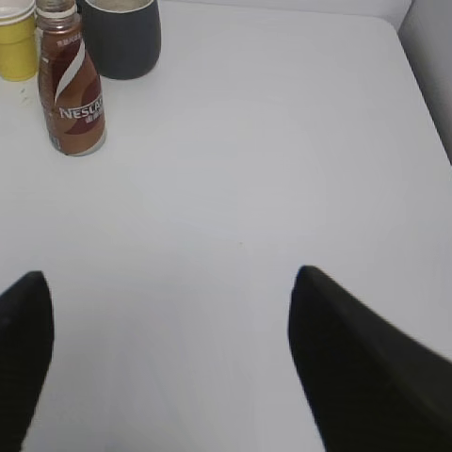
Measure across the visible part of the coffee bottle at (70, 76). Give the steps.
True size ≈ 5.0 cm
Edge pixels: (38, 80), (97, 73)
Size in pixels = √((97 − 38)² + (80 − 73)²) = 59 px
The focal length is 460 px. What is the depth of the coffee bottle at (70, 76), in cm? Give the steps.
Depth = focal length × true size / size in pixels = 460 × 5.0 / 59 = 39.0 cm
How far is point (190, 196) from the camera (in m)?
0.432
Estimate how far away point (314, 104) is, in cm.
51.4
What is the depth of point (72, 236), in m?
0.400
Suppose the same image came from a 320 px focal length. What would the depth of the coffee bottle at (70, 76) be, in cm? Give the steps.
Depth = focal length × true size / size in pixels = 320 × 5.0 / 59 = 27.1 cm
